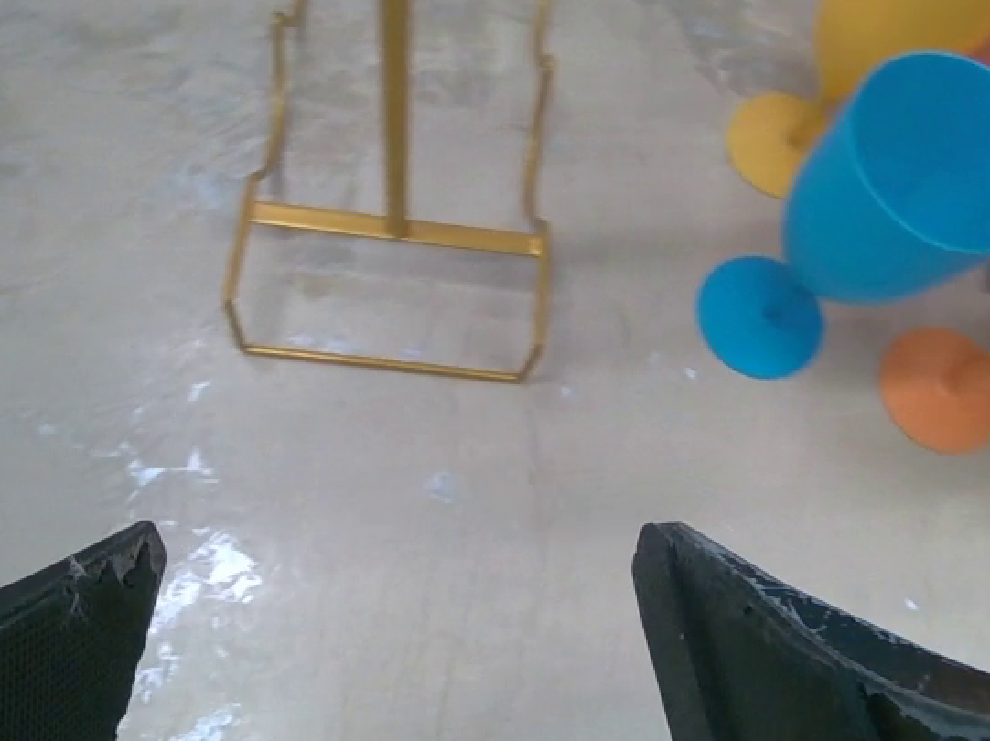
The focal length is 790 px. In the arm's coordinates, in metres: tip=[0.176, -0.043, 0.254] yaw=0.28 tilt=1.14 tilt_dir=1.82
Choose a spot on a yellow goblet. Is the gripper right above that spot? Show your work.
Yellow goblet: at (904, 4)
Where the gripper would land: (398, 610)
Error right in the picture ~ 0.206 m
Error up in the picture ~ 0.243 m
Picture right, in the arm's axes = (cos(yaw), sin(yaw)) = (cos(0.28), sin(0.28)) = (0.961, 0.276)
Picture up, in the arm's axes = (-sin(yaw), cos(yaw)) = (-0.276, 0.961)
Move = error right * picture right + error up * picture up = 0.206 * (0.961, 0.276) + 0.243 * (-0.276, 0.961) = (0.131, 0.290) m
Goal = tip + move = (0.176, -0.043) + (0.131, 0.290) = (0.307, 0.247) m
Length of the move = sqrt(0.131**2 + 0.290**2) = 0.318 m
Lined up (within 0.02 m)? 0.318 >= 0.02, so no
